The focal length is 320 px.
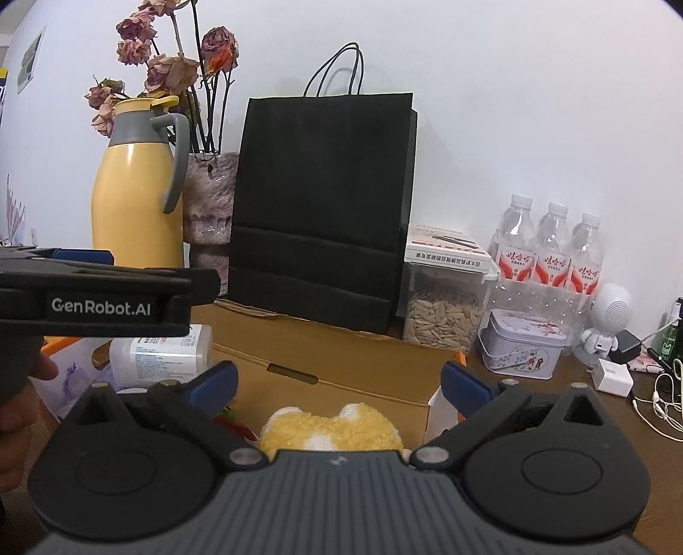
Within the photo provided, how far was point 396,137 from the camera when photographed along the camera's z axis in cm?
34.9

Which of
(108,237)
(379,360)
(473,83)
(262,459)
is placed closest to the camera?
(262,459)

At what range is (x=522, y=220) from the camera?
405mm

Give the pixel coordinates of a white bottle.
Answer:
(167, 354)

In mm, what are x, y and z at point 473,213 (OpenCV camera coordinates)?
(205, -112, 456)

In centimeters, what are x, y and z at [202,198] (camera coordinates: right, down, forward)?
(-21.4, -13.5, 44.7)

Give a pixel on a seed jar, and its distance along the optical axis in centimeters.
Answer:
[444,312], 38.7 centimeters

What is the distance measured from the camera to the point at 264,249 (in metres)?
0.46

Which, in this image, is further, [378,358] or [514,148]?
[514,148]

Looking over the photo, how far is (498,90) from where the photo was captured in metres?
0.38

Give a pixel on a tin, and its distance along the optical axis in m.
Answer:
(523,350), 0.350 m

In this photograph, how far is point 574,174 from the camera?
1.248ft

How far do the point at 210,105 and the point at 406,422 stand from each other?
0.47m

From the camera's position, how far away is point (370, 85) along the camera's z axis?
1.450 feet

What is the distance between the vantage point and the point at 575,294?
385mm

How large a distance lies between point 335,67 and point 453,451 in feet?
1.84

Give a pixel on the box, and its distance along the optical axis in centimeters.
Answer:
(342, 367), 31.4 centimeters

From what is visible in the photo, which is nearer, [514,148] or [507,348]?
[507,348]

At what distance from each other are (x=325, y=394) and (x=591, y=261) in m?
0.42

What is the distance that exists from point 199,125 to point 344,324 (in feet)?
1.30

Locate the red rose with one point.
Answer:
(235, 425)

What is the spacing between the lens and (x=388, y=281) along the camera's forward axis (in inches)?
15.90
